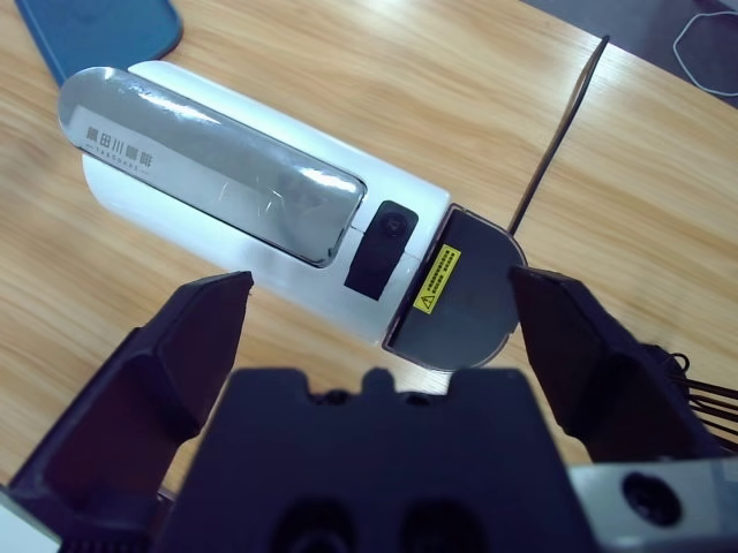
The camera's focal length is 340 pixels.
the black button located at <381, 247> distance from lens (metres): 0.168
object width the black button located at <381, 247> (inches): 0.8
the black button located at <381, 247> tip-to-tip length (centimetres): 4.8
